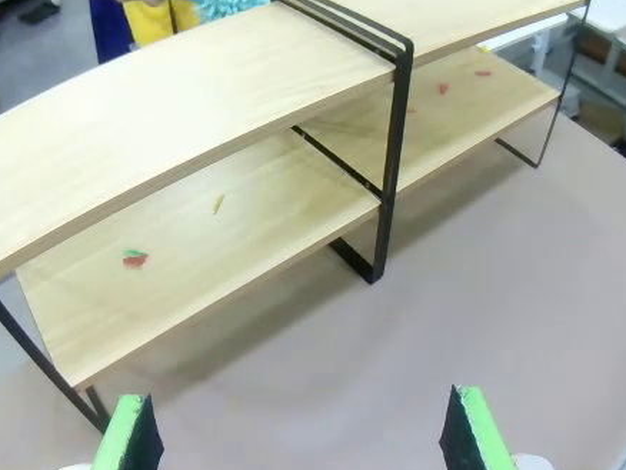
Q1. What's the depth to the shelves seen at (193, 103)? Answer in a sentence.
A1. That's 43.3 centimeters.

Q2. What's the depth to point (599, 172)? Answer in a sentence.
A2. That's 88.3 centimeters.

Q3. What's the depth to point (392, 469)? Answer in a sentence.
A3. That's 55.0 centimeters.

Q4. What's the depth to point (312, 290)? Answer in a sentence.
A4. That's 71.3 centimeters.

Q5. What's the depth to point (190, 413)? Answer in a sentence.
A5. That's 59.5 centimeters.

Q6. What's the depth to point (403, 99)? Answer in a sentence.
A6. That's 49.5 centimeters.

